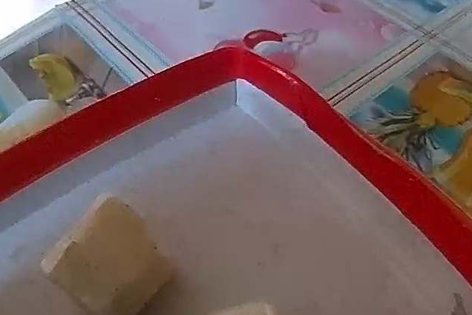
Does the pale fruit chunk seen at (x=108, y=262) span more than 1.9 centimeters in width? yes
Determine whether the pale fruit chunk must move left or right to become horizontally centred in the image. right
